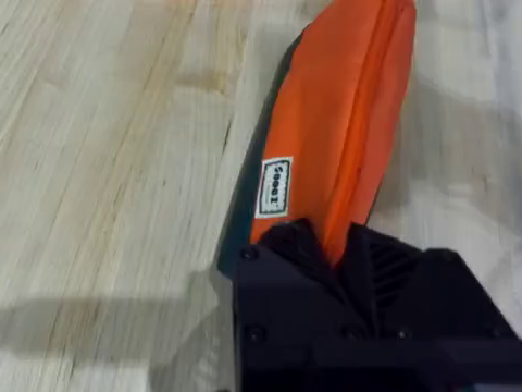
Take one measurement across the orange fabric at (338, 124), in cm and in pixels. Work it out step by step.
Actual size ≈ 7.0 cm
Endpoints: (273, 109), (393, 137)
Apparent size = sqrt((393 - 273)^2 + (137 - 109)^2) = 123 px
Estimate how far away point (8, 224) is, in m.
0.235
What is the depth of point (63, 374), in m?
0.214
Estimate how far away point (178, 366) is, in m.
0.226
